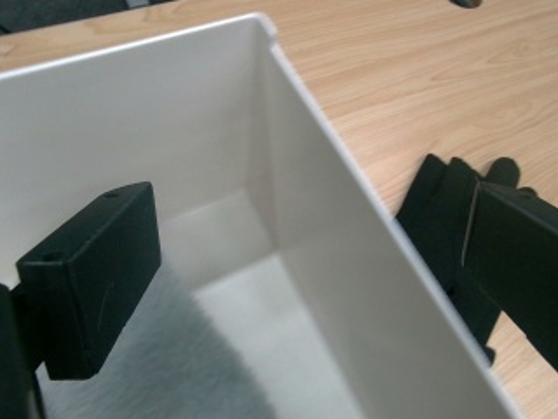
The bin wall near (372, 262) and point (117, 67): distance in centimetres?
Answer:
12.9 centimeters
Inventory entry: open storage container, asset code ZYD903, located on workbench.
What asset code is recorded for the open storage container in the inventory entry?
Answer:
The recorded asset code is ZYD903.
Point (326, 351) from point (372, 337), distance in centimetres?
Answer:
7.1 centimeters
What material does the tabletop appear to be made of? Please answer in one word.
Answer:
Wood
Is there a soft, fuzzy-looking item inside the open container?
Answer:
Yes, there is.
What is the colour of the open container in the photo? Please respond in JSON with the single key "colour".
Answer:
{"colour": "white"}
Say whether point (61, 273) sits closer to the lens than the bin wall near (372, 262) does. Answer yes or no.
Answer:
yes
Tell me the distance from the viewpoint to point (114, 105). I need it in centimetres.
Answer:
16.9 centimeters
